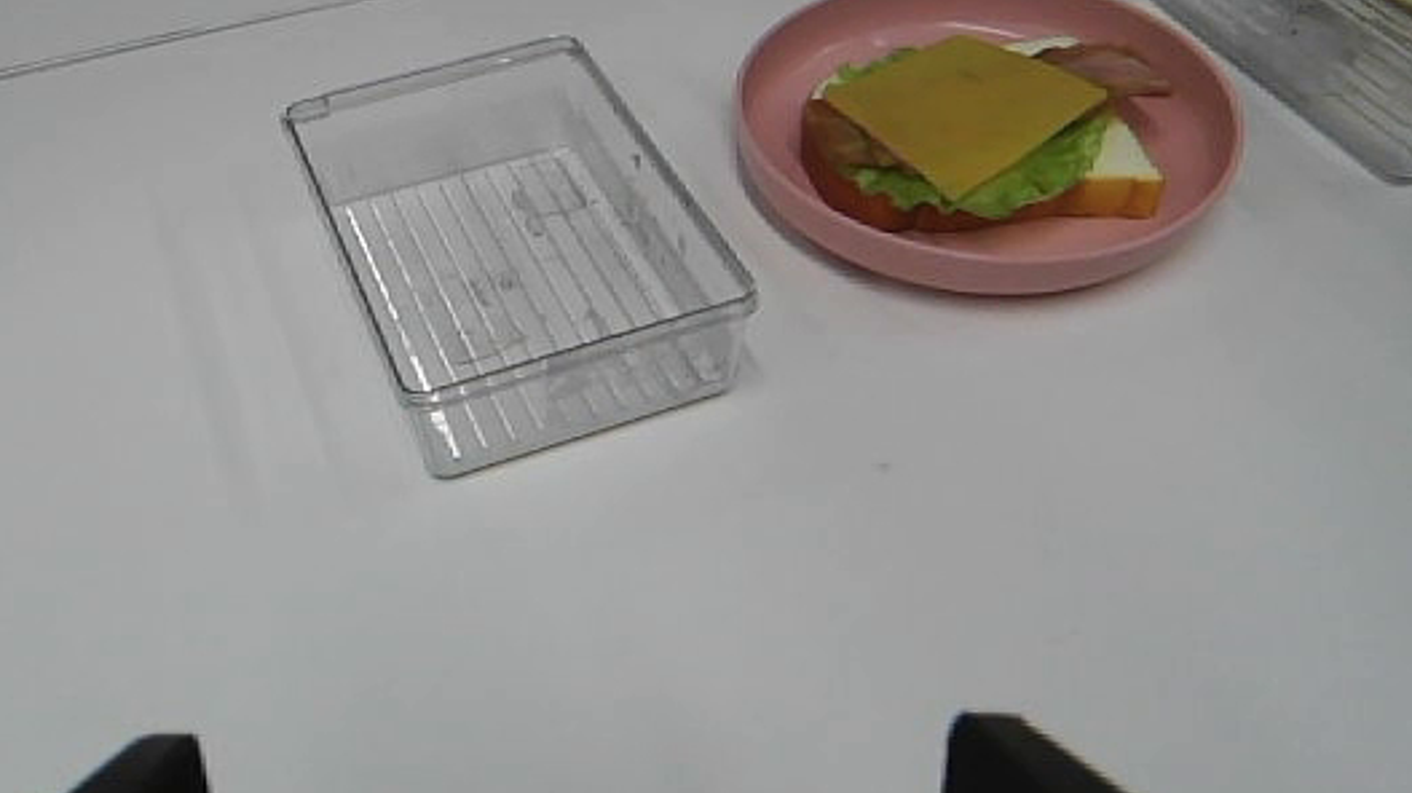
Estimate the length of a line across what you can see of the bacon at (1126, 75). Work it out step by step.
Real span ≈ 4.5 cm
Opposite edges: (1069, 46), (1162, 94)
Apparent span = √((1162 − 1069)² + (94 − 46)²) = 105 px
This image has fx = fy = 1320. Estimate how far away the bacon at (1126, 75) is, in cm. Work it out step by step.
Distance = focal length × real span ÷ apparent span = 1320 × 4.5 ÷ 105 = 56.6 cm
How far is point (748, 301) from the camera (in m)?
0.461
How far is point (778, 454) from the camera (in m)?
0.478
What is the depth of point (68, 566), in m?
0.457
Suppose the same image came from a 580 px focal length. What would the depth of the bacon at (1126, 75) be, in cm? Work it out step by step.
Distance = focal length × real span ÷ apparent span = 580 × 4.5 ÷ 105 = 24.9 cm
